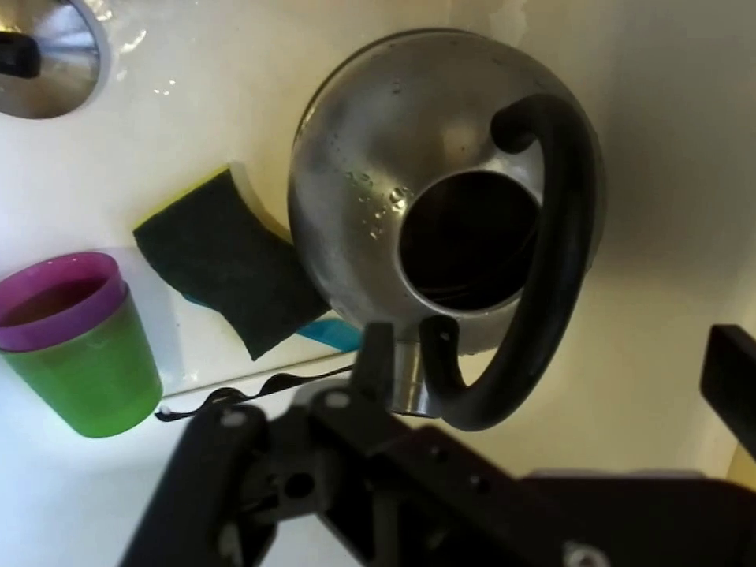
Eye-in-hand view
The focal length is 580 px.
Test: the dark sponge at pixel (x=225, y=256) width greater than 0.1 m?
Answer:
no
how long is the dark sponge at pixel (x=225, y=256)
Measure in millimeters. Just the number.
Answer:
113
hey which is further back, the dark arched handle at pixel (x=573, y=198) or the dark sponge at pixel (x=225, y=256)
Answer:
dark sponge
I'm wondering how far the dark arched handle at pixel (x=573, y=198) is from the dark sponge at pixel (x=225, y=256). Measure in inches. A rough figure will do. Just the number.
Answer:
10
